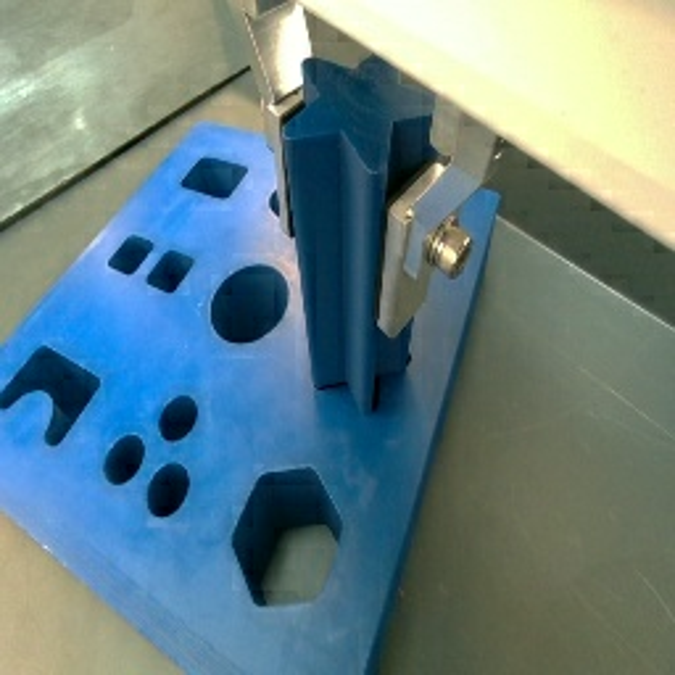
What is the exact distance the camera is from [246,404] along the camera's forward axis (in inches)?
7.52

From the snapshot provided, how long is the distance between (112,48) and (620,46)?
47.5 centimetres

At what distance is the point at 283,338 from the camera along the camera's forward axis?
0.680ft

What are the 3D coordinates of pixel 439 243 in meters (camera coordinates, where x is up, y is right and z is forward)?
(0.018, 0.028, 0.107)

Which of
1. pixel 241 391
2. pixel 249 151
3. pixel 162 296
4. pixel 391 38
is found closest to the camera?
pixel 391 38

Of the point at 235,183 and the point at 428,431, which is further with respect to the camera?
the point at 235,183

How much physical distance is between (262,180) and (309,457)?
15.7 centimetres

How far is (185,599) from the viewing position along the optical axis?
0.502 feet

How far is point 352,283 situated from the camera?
0.455ft

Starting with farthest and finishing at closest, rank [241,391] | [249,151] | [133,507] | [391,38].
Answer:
1. [249,151]
2. [241,391]
3. [133,507]
4. [391,38]

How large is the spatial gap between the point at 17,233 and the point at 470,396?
0.396m

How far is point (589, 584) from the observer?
0.184 metres

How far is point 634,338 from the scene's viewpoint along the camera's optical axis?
9.54 inches

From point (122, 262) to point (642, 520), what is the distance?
0.306 meters

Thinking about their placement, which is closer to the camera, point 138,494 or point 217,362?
point 138,494

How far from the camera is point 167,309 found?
226 millimetres

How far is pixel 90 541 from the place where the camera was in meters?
0.167

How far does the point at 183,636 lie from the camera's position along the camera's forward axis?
14.7 centimetres

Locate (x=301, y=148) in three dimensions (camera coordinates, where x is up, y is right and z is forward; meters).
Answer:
(0.039, -0.008, 0.114)

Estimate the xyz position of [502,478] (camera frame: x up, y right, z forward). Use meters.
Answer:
(-0.055, 0.089, 0.212)

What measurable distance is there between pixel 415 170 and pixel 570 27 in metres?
0.057

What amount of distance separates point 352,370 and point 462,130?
93 millimetres

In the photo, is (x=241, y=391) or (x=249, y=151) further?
(x=249, y=151)
